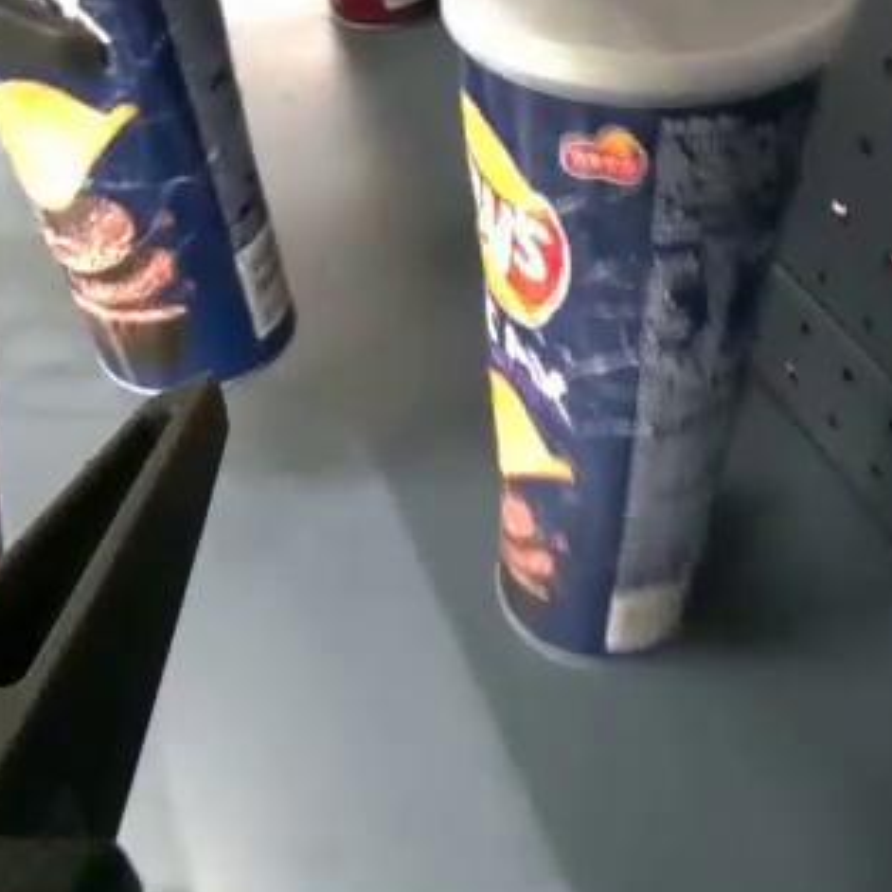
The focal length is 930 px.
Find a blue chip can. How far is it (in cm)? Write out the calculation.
Location: (132, 154)
Opposite edges: (14, 171), (242, 112)
Span in pixels = sqrt((242 - 14)**2 + (171 - 112)**2) = 236 px
Real span ~ 6.5 cm
Depth = focal length * real span / span in pixels = 930 * 6.5 / 236 = 25.6 cm
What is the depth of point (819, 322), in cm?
31.7
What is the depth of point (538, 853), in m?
0.28
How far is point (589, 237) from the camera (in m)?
0.17
